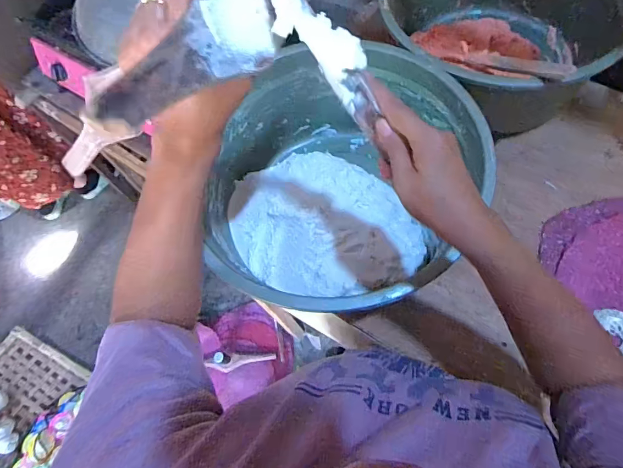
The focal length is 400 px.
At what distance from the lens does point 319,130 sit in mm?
752

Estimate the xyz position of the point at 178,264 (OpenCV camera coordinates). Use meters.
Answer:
(-0.125, 0.029, 0.400)

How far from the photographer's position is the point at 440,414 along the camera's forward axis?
0.309 meters

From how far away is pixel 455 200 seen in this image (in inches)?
12.24

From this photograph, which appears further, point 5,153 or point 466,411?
point 5,153

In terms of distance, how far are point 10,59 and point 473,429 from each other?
1678 mm

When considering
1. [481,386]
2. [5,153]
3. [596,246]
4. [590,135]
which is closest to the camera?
[481,386]

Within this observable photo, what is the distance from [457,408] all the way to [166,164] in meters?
0.318

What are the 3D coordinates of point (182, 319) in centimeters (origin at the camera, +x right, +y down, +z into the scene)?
(-12.8, 8.6, 42.1)

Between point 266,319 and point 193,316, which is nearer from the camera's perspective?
point 193,316

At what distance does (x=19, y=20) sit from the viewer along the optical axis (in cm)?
133.7

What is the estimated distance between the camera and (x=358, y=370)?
1.230ft

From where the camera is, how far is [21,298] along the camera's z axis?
185.8 cm

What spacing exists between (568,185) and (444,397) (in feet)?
1.661

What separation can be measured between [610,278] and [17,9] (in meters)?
1.709

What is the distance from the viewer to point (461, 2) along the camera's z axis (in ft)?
2.760

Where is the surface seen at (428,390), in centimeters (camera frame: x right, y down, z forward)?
(10.3, 13.7, 34.4)

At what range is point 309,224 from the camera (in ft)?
1.893

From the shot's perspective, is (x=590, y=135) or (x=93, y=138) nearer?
(x=93, y=138)

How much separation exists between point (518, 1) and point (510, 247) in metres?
0.736

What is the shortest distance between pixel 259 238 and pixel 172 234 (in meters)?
0.230

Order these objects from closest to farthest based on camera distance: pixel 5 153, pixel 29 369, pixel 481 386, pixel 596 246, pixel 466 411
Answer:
pixel 466 411, pixel 481 386, pixel 596 246, pixel 29 369, pixel 5 153

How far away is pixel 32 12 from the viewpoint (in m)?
1.351
